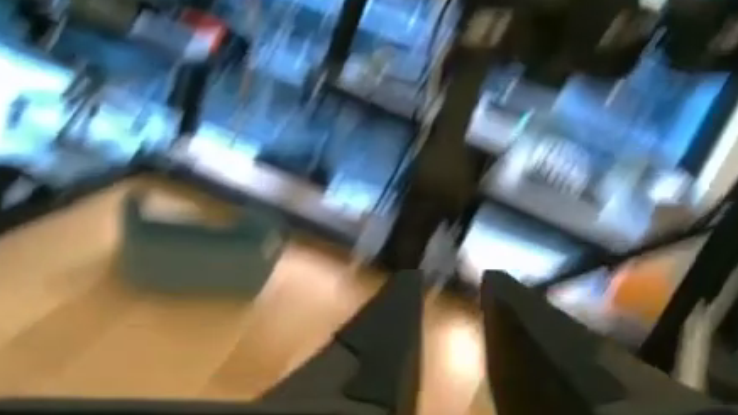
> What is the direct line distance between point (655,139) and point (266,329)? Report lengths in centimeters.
336.1
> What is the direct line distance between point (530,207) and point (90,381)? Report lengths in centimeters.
83.7
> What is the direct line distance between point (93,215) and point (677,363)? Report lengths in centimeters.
70.8
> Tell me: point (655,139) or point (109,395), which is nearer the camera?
point (109,395)
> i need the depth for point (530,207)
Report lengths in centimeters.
105.3
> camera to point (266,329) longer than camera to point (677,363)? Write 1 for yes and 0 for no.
0
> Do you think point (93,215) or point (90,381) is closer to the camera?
point (90,381)
